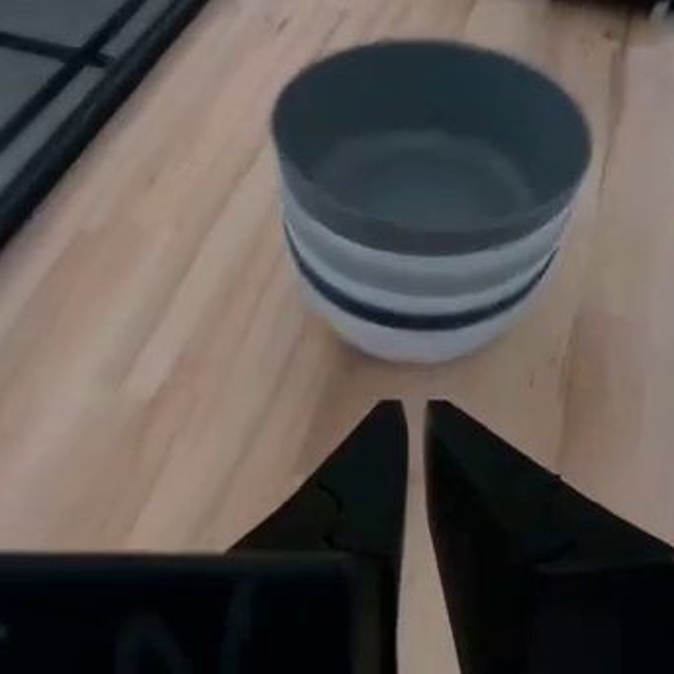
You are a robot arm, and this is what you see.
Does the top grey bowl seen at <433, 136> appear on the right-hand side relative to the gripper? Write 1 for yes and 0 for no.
1
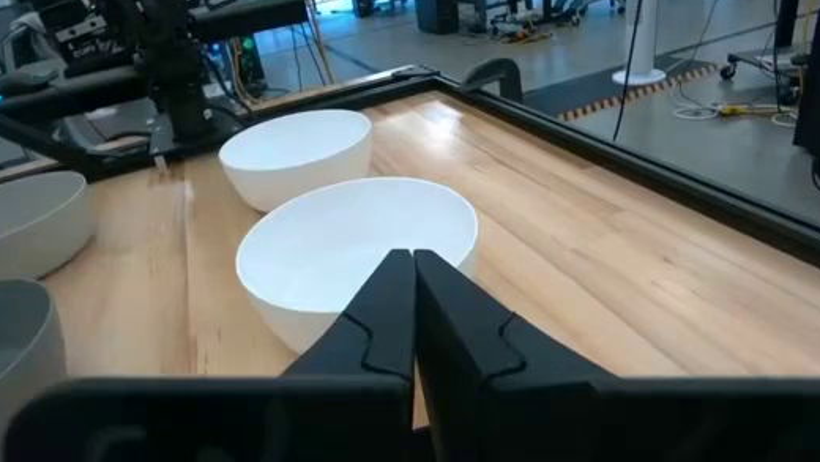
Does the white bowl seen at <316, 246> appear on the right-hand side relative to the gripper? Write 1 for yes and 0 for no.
0
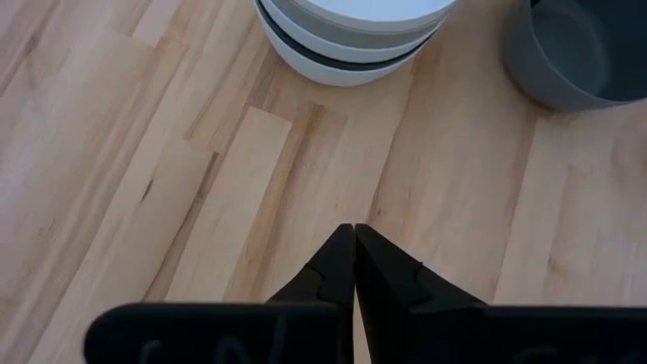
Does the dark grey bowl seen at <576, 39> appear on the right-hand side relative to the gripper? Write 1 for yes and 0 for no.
1
